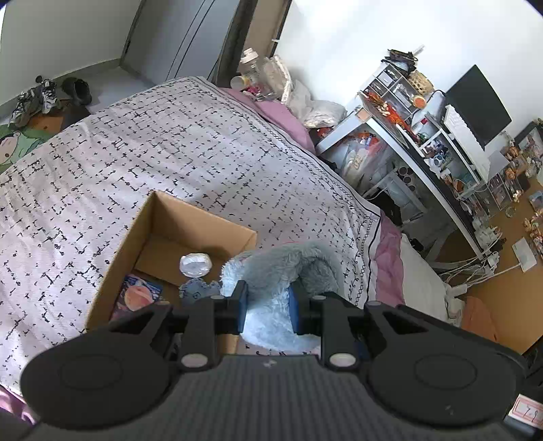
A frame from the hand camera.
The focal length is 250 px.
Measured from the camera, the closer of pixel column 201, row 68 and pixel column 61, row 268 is pixel column 61, row 268.
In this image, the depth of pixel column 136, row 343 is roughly 6.1 centimeters.
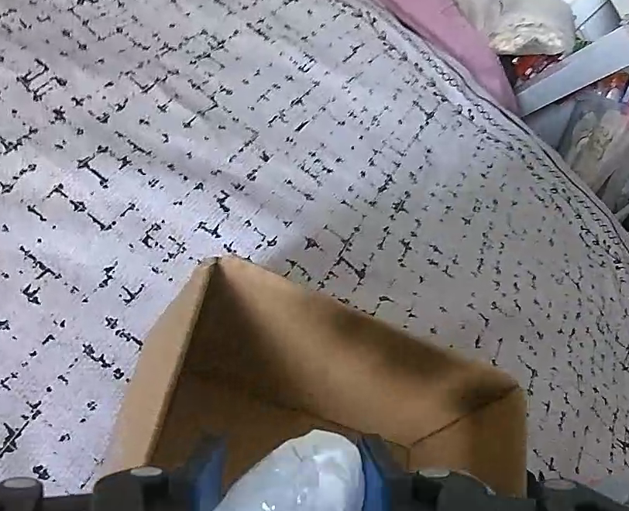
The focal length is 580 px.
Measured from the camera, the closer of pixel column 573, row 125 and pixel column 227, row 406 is pixel column 227, row 406.
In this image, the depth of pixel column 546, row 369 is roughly 42.4 centimeters.
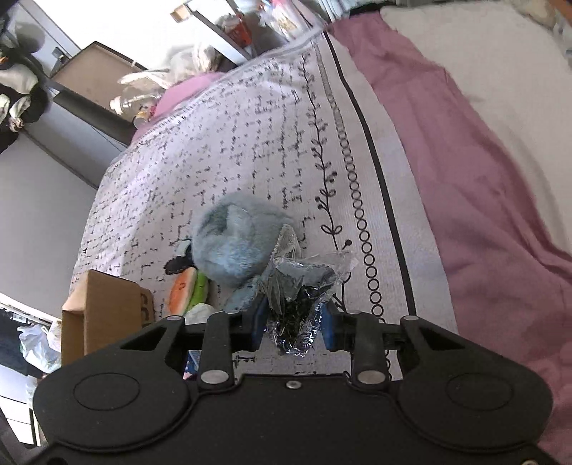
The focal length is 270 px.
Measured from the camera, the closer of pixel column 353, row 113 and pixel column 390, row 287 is pixel column 390, row 287.
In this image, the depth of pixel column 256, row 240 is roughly 21.3 centimeters.
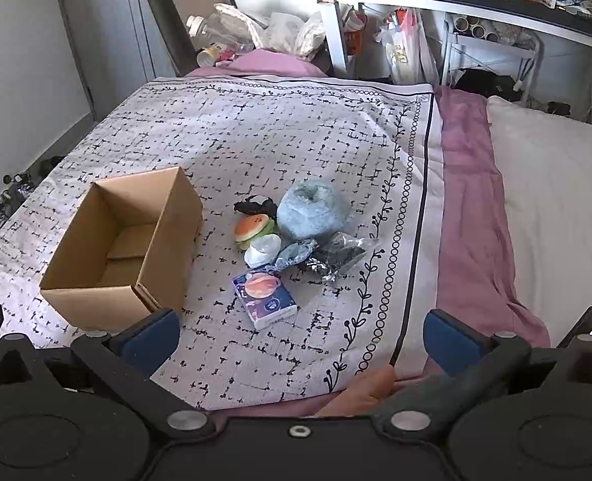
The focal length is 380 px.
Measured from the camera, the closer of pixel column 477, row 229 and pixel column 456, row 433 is pixel column 456, row 433.
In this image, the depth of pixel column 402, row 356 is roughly 38.1 centimeters.
